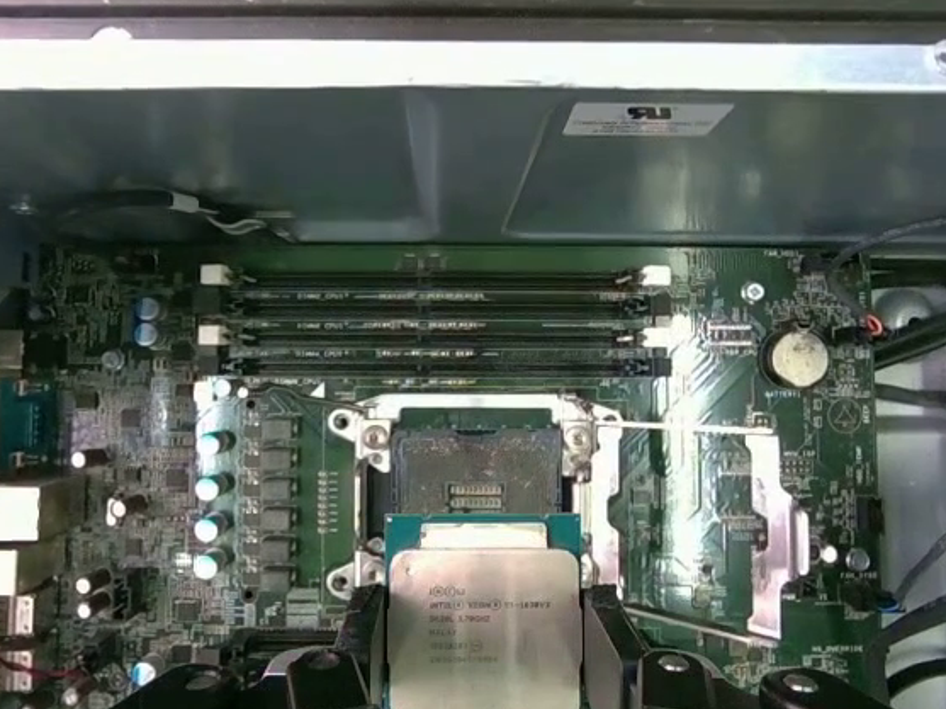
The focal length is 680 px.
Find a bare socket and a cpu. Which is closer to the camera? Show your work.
Bare socket: at (464, 473), depth ≈ 23.4 cm
Cpu: at (484, 633), depth ≈ 14.9 cm
Depths: 14.9 < 23.4
Closer: cpu
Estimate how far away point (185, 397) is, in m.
0.238
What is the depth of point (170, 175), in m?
0.175
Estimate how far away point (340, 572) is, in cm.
23.4
